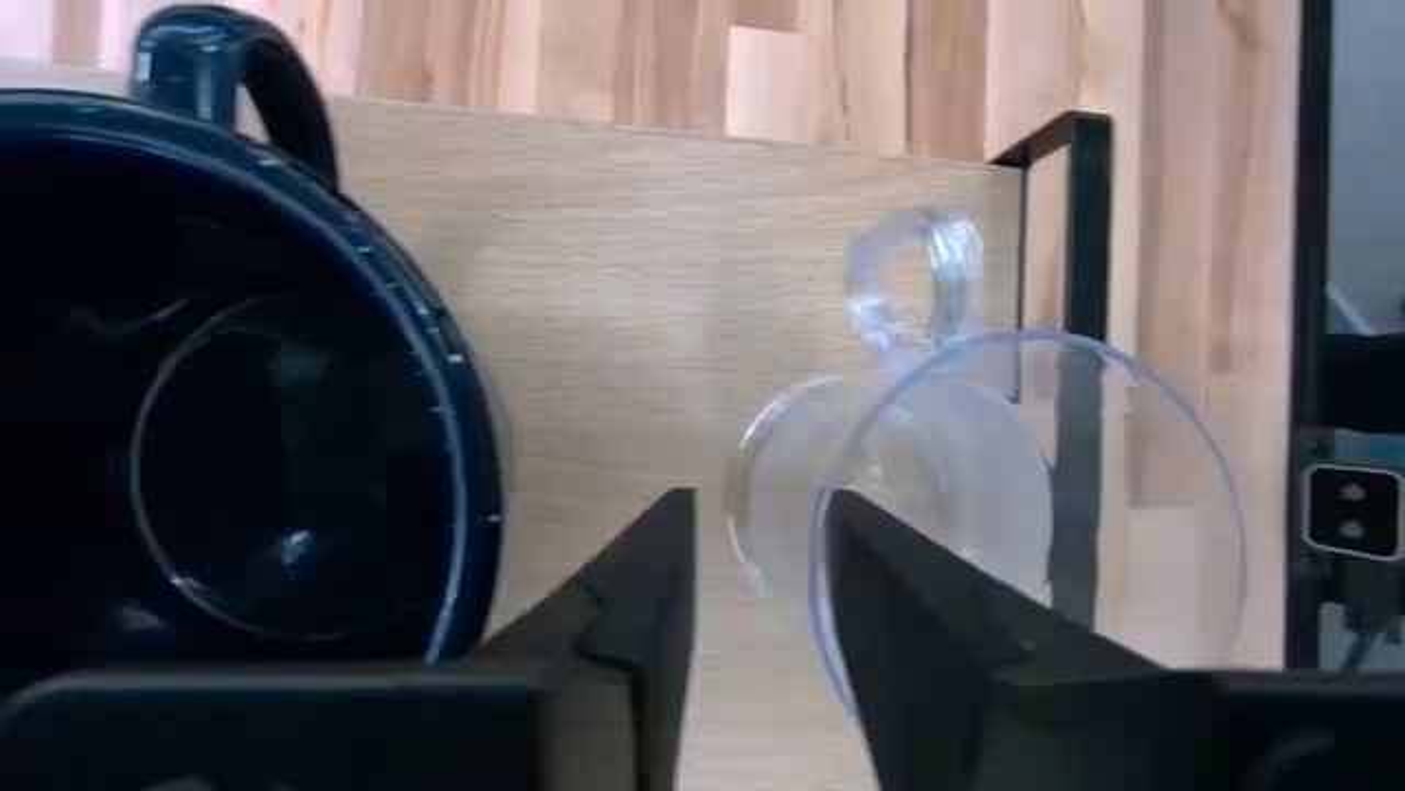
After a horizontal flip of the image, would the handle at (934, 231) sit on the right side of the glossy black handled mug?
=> no
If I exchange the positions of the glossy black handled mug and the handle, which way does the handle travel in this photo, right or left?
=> left
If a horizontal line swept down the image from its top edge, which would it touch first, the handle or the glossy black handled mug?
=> the handle
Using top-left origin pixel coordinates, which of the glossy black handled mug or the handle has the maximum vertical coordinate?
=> the glossy black handled mug
